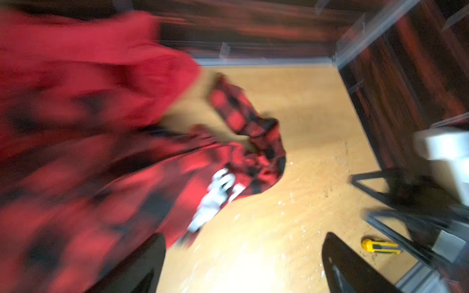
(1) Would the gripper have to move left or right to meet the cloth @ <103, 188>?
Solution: left
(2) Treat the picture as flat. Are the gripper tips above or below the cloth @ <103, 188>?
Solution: below
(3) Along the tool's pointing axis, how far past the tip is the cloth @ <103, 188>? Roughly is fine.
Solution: 4 inches
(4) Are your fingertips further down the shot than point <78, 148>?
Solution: yes
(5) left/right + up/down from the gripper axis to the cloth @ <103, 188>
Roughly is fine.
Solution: 7 inches left and 2 inches down
